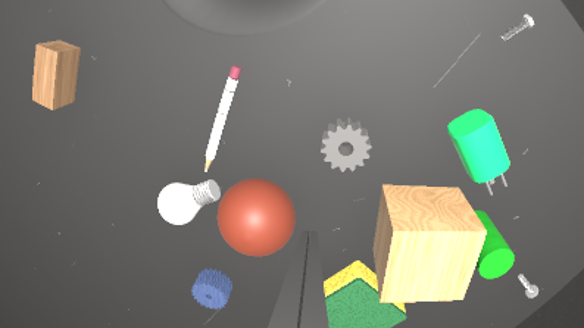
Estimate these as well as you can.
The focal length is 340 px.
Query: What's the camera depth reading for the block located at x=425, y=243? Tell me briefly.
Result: I'd say 19.6 centimetres.
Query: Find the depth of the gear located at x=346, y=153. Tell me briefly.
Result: 23.0 centimetres.
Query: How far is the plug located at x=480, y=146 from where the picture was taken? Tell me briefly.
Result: Around 19.3 centimetres.
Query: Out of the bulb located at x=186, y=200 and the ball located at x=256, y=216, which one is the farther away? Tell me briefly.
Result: Looks like the bulb.
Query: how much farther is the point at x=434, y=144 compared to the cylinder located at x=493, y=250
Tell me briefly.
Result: It's 3.1 centimetres deeper.
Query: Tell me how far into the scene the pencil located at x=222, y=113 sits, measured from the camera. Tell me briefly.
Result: Depth: 23.8 centimetres.
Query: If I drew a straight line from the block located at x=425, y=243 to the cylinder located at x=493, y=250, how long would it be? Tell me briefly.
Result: My estimate is 5.8 centimetres.
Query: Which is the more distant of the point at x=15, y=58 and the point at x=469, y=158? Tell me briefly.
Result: The point at x=15, y=58, it's more distant.
